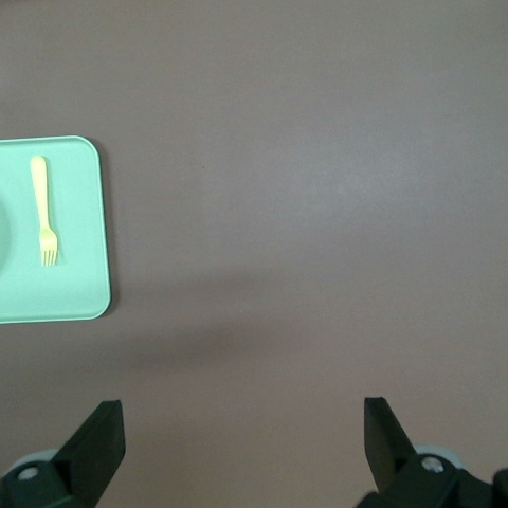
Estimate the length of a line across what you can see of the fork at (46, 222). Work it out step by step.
Actual size: about 15.9 cm
Opposite edges: (38, 155), (51, 265)
Size in pixels = sqrt((51 - 38)^2 + (265 - 155)^2) = 111 px
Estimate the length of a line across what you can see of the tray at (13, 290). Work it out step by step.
Actual size: about 26.5 cm
Opposite edges: (12, 140), (21, 321)
Size in pixels = sqrt((21 - 12)^2 + (321 - 140)^2) = 181 px
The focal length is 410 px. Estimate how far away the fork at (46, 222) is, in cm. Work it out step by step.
Depth = focal length * actual size / size in pixels = 410 * 15.9 / 111 = 58.7 cm
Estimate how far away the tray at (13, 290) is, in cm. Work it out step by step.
Depth = focal length * actual size / size in pixels = 410 * 26.5 / 181 = 60.0 cm
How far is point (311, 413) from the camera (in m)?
0.609
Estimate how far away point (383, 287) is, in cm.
59.3
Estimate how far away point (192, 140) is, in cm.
58.4
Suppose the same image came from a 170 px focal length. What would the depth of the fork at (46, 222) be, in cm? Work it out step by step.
Depth = focal length * actual size / size in pixels = 170 * 15.9 / 111 = 24.4 cm
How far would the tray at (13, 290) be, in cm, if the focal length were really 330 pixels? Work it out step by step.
Depth = focal length * actual size / size in pixels = 330 * 26.5 / 181 = 48.3 cm
